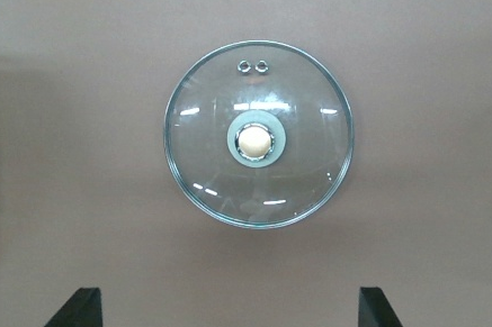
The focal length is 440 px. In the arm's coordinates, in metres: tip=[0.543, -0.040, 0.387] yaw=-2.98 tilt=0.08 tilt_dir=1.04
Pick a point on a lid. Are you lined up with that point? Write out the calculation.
Lid: pixel (259, 128)
Going straight down, the gripper lands at: (265, 142)
Gap right in the picture ≈ -0.006 m
Gap up in the picture ≈ 0.016 m
Picture right, in the arm's axes = (cos(yaw), sin(yaw)) = (cos(-2.98), sin(-2.98)) = (-0.987, -0.161)
Picture up, in the arm's axes = (-sin(yaw), cos(yaw)) = (0.161, -0.987)
Move = gap right × picture right + gap up × picture up = -0.006 × (-0.987, -0.161) + 0.016 × (0.161, -0.987) = (0.008, -0.015) m
New position = tip + move = (0.543, -0.040) + (0.008, -0.015) = (0.551, -0.055) m
Distance to move = √(0.008² + (-0.015)²) = 0.017 m
Lined up (within 0.02 m)? 0.017 < 0.02, so yes
